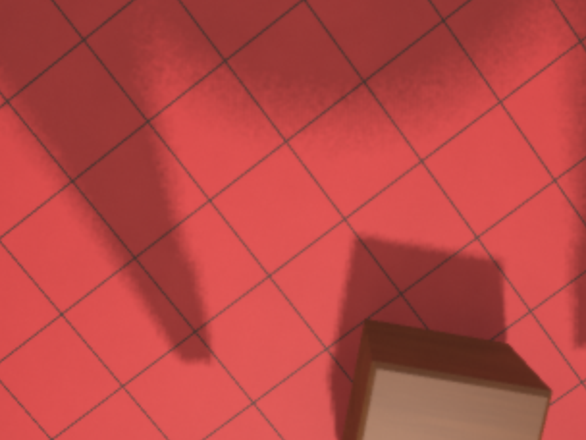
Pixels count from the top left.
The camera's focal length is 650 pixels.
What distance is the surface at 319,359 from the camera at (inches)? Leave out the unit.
4.8

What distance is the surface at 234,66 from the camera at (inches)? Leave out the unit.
4.7

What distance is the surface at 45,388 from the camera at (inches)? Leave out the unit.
5.0

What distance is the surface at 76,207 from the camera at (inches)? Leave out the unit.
4.9

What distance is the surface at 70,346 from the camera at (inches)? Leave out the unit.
5.0

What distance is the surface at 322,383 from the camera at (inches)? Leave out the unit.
4.9

